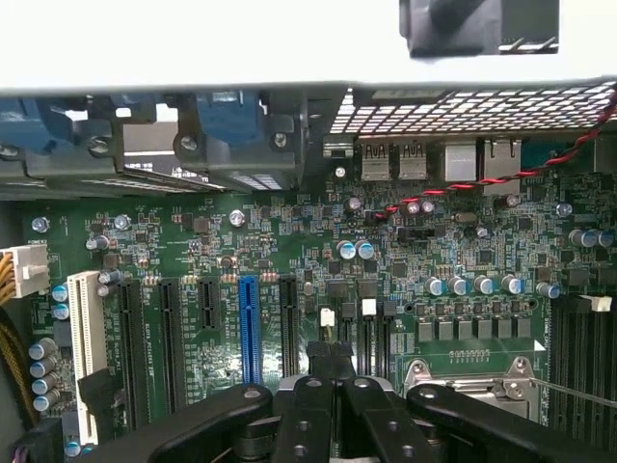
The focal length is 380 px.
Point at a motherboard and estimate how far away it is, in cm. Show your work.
Pixel: (215, 288)
Endpoints: (33, 323), (601, 293)
Apparent span = sqrt((601 - 33)^2 + (323 - 293)^2) = 569 px
Physical span: about 30.4 cm
Distance from the camera = focal length * physical span / apparent span = 380 * 30.4 / 569 = 20.3 cm
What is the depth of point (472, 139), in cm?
16.5
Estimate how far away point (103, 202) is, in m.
0.194
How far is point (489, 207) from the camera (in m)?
0.199
